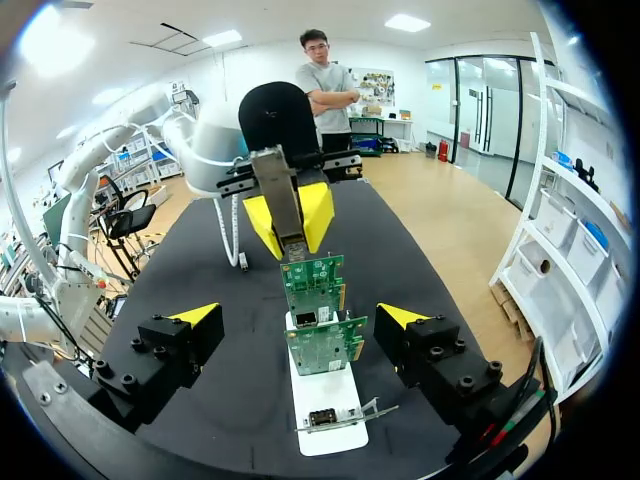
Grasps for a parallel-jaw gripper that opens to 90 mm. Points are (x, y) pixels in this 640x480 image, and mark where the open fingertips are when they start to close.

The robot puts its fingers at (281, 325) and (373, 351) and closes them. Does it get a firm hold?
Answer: No

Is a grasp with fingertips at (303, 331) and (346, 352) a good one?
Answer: No

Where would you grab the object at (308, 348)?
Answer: [[274, 345], [375, 331]]

